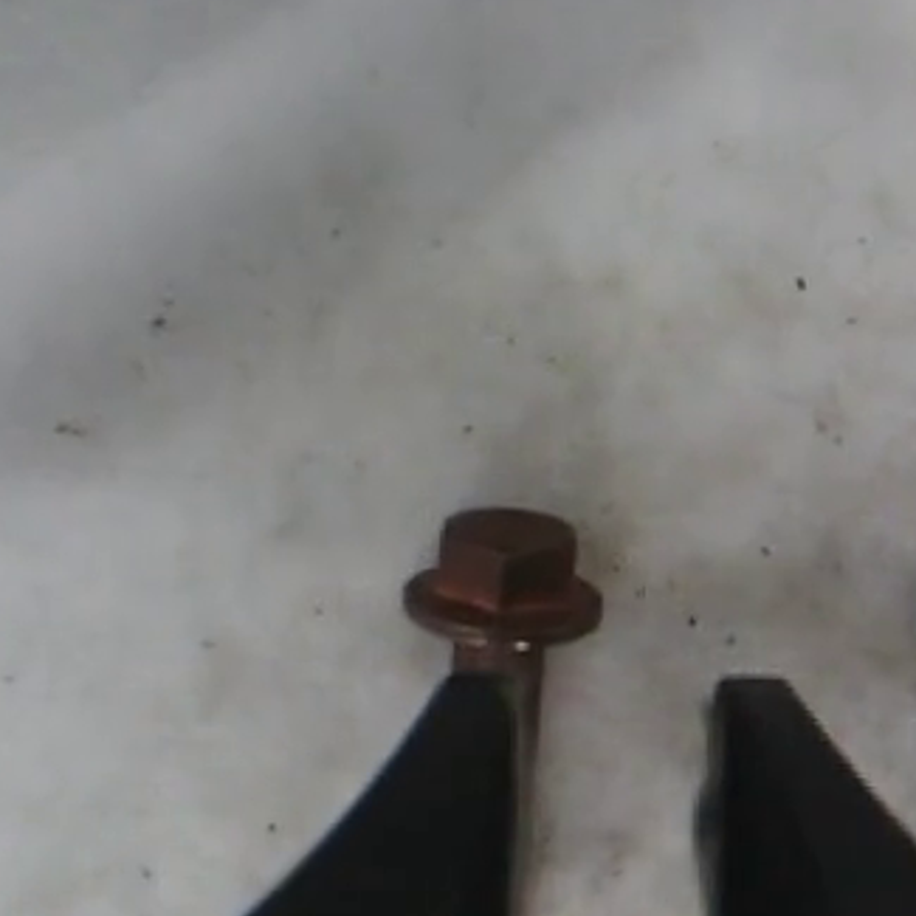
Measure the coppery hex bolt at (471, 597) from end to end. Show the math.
True span ≈ 1.7 cm
Endpoints: (414, 620), (577, 557)
Span in the image = √((577 − 414)² + (620 − 557)²) = 175 px
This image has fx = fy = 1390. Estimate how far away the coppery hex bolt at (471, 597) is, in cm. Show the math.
Depth = focal length × true span ÷ span in the image = 1390 × 1.7 ÷ 175 = 13.5 cm
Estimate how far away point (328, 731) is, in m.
0.150
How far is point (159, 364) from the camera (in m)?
0.142
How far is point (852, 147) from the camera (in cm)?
15.4
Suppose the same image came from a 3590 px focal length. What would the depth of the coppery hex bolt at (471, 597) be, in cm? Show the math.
Depth = focal length × true span ÷ span in the image = 3590 × 1.7 ÷ 175 = 34.9 cm
